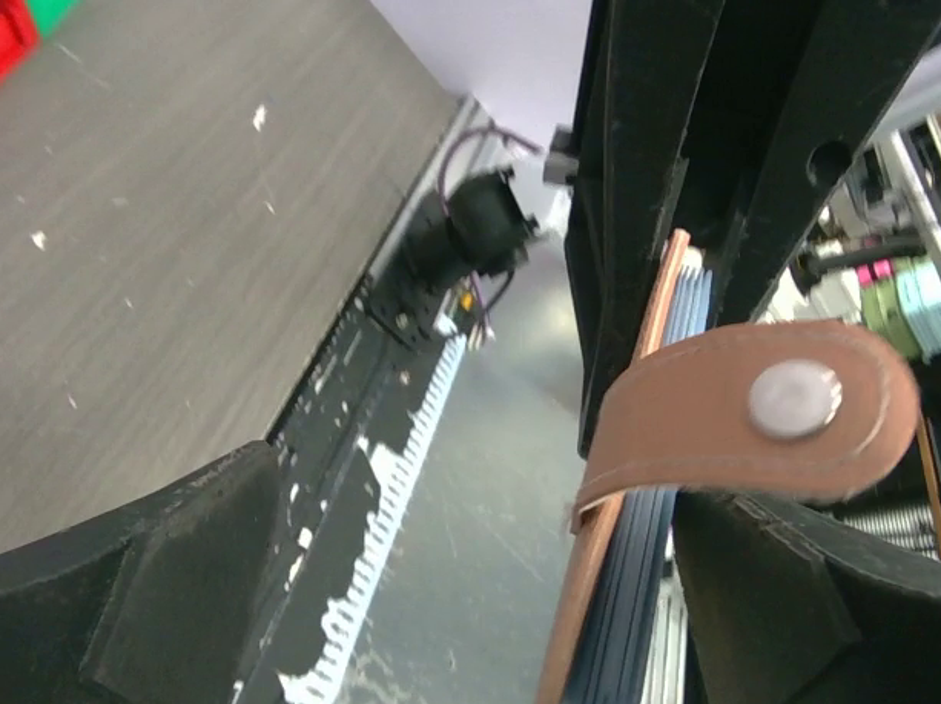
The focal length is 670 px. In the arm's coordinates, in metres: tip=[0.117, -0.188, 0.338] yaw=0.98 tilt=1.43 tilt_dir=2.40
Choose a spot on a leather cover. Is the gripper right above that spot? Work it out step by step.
Leather cover: pixel (680, 437)
Spot straight below the gripper: (44, 610)
Error right in the picture ≈ -0.017 m, after correcting for the viewing angle (in raw pixels, the point is right of the landing spot)
Error up in the picture ≈ -0.020 m, after correcting for the viewing angle (in raw pixels, the point is above the landing spot)
Picture right, in the arm's axes = (cos(yaw), sin(yaw)) = (cos(0.98), sin(0.98)) = (0.557, 0.830)
Picture up, in the arm's axes = (-sin(yaw), cos(yaw)) = (-0.830, 0.557)
Move = error right * picture right + error up * picture up = -0.017 * (0.557, 0.830) + (-0.020) * (-0.830, 0.557) = (0.007, -0.025) m
Target = tip + move = (0.117, -0.188) + (0.007, -0.025) = (0.124, -0.213) m
Length of the move = sqrt(0.007^2 + (-0.025)^2) = 0.026 m
Lined up (within 0.02 m)? 0.026 >= 0.02, so no
